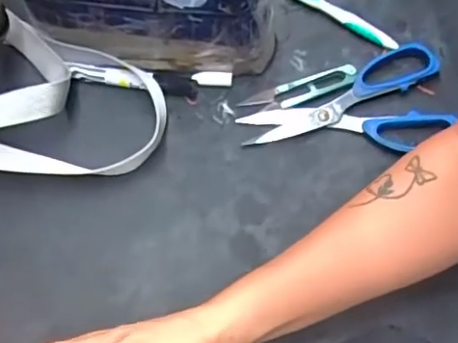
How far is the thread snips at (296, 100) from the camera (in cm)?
47.6
